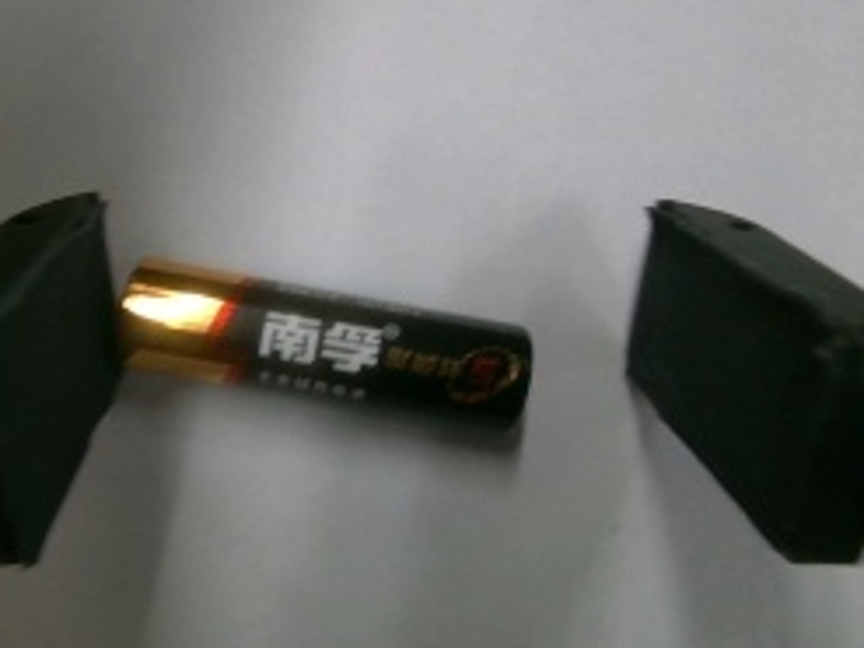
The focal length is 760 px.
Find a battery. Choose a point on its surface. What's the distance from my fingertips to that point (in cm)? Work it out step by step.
Where the fingertips would meet: pixel (364, 285), depth ≈ 10.8 cm
Battery: pixel (215, 327), depth ≈ 9.1 cm
Forward = object depth − fingertip depth = 9.1 − 10.8 = -1.7 cm
Right of the fingertips ≈ -1.9 cm
Down from the fingertips ≈ 0.6 cm
Straight-line distance = √(forward² + right² + down²) = √((-1.7)² + (-1.9)² + 0.6²) = 2.6 cm
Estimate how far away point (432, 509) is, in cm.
9.7
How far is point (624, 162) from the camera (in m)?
0.111
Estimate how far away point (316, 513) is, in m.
0.096
